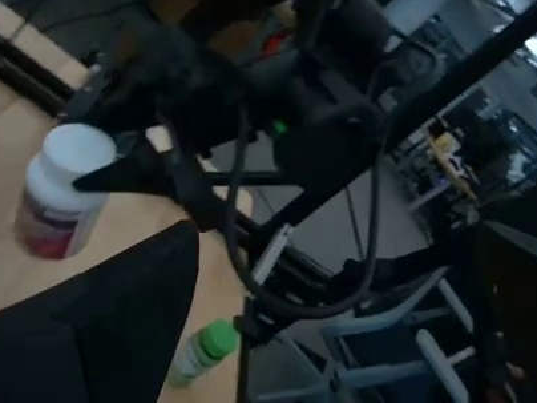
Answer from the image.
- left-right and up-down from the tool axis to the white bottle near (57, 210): Left 202 millimetres, down 89 millimetres.
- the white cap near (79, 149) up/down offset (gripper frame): Down 45 millimetres.
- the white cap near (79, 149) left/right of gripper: Left.
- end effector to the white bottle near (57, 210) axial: 203 millimetres.
